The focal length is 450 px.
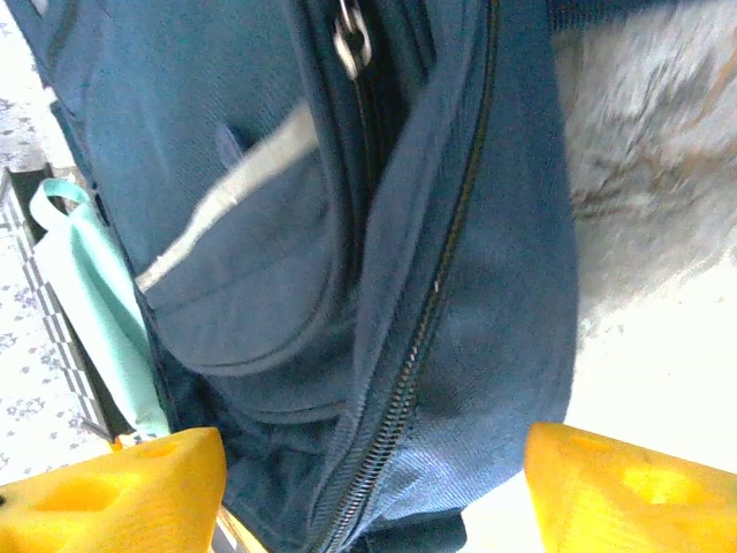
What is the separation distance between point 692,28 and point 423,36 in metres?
0.069

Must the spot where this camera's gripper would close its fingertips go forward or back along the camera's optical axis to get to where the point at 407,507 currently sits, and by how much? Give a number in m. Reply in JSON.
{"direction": "forward", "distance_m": 0.023}

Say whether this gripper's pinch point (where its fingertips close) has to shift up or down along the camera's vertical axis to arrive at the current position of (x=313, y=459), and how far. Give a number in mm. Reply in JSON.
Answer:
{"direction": "down", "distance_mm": 36}

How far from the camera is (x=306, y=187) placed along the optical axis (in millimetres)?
119

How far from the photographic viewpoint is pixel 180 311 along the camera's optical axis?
0.222 m

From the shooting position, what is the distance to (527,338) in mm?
107

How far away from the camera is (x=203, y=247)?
17.7 centimetres

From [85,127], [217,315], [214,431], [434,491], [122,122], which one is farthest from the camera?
[85,127]

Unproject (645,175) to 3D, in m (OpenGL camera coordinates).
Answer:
(0.076, 0.028, -0.123)

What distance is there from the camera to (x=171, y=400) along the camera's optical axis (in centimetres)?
27.6

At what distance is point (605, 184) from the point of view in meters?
0.130

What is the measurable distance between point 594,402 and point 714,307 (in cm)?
5.0

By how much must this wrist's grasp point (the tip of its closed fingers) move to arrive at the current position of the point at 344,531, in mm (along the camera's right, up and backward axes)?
(-7, -24, -10)

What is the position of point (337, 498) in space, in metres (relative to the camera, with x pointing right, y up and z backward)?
(-0.007, -0.048, -0.097)

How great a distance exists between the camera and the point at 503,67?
0.085 metres

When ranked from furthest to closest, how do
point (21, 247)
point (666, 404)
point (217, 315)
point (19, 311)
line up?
point (19, 311), point (21, 247), point (217, 315), point (666, 404)

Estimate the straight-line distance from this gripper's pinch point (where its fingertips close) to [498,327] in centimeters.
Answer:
3.7

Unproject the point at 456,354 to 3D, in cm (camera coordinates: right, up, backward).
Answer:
(1.9, -1.7, -9.7)

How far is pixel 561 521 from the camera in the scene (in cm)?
7.8

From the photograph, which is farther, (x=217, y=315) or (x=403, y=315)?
(x=217, y=315)

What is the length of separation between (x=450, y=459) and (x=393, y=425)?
0.101 ft

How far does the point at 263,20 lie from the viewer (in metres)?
0.116

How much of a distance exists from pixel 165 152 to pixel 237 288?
0.233ft

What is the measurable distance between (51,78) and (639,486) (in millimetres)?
359

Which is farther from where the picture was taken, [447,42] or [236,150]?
[236,150]

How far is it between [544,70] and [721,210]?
62 mm

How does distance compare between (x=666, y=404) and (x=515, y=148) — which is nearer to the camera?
(x=515, y=148)
